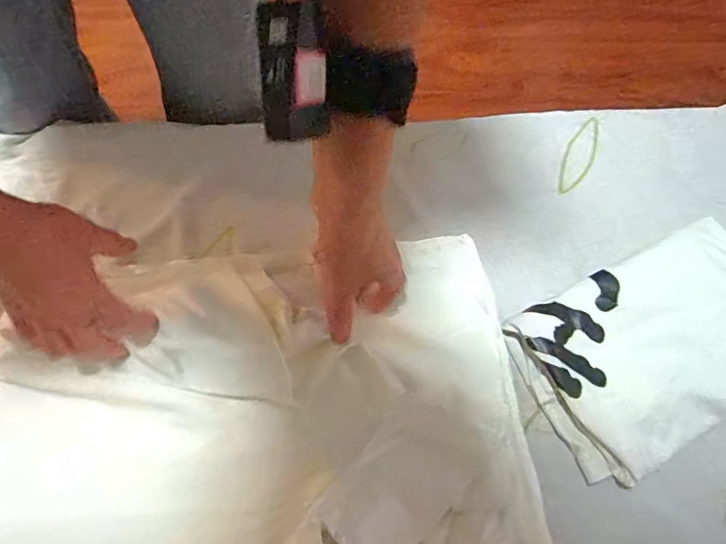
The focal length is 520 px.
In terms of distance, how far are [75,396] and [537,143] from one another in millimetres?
456

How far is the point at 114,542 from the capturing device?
14.51 inches

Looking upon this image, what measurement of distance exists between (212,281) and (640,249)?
352 millimetres

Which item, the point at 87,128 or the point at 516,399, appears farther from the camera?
the point at 87,128

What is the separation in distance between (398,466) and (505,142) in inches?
12.43

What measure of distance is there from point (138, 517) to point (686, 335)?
0.422 meters

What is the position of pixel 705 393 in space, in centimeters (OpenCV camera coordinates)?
(24.6, 8.7, 38.7)

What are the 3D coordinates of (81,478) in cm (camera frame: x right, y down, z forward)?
(-20.6, 15.0, 38.1)

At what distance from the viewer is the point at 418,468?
370mm

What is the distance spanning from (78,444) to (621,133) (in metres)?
0.537

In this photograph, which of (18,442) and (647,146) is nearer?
(18,442)

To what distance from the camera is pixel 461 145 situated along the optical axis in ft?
1.668

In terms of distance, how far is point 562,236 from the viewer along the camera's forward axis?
1.499ft

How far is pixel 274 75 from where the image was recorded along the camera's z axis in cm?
26.1

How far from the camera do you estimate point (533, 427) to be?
394 millimetres

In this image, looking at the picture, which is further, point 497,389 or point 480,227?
point 480,227

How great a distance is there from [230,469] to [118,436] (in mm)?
91

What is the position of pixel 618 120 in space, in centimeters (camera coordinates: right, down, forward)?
(24.7, -14.8, 50.9)

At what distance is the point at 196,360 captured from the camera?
389 mm

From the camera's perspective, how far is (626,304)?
1.348 ft

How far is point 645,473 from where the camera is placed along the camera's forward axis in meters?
0.369
